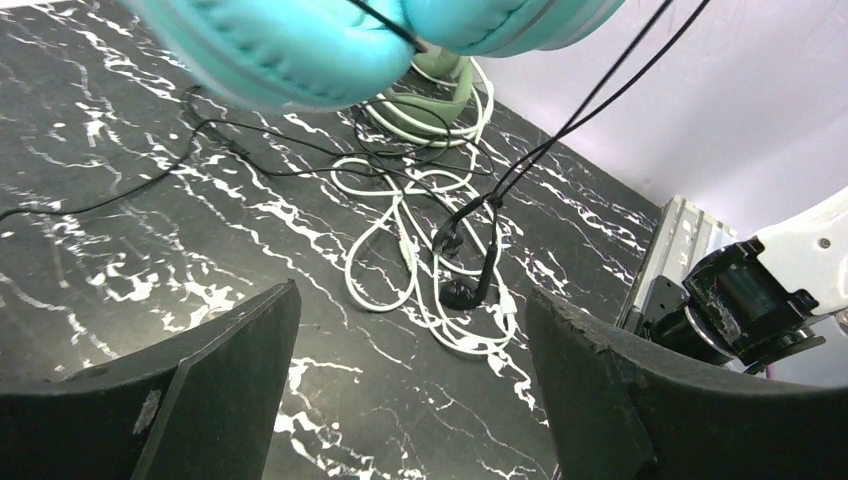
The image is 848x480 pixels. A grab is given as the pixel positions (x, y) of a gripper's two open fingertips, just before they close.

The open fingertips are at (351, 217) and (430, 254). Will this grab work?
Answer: Yes

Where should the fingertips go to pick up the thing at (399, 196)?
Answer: [[351, 217], [421, 237]]

